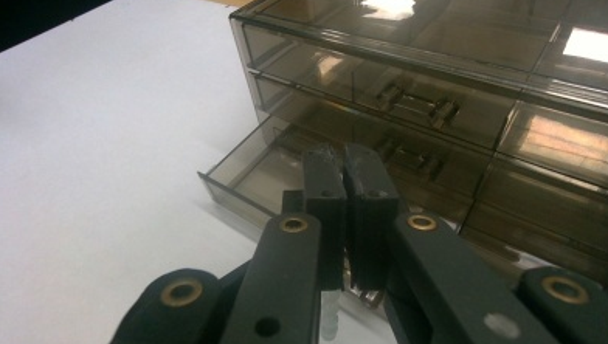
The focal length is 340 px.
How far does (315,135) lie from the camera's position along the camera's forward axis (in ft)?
0.712

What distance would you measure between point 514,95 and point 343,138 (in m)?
0.095

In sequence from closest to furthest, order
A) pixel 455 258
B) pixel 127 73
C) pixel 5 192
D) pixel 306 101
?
pixel 455 258 < pixel 306 101 < pixel 5 192 < pixel 127 73

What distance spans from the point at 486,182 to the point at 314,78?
10.2 cm

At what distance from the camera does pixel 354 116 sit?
184 mm

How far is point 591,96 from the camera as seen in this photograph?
113 mm

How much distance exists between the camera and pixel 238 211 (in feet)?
0.708

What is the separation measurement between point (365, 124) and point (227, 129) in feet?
0.475

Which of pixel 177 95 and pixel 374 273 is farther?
pixel 177 95

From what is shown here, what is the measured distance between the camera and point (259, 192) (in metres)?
0.234

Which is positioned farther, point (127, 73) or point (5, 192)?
point (127, 73)

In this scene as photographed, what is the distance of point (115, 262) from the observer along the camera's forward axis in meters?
0.214

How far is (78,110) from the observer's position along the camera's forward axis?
33.4cm

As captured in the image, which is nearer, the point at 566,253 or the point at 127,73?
the point at 566,253

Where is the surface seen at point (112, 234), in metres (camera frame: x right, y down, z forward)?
(-0.129, 0.042, 0.229)

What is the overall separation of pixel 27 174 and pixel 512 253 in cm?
36.0

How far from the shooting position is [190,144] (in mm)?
281

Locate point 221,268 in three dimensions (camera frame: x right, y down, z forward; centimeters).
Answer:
(-5.0, 5.8, 20.3)

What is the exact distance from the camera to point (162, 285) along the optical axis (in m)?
0.061

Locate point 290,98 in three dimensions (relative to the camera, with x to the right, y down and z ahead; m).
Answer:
(-0.008, -0.045, 0.208)

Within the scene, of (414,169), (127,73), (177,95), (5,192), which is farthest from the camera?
(127,73)

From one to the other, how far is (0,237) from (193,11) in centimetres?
35.6
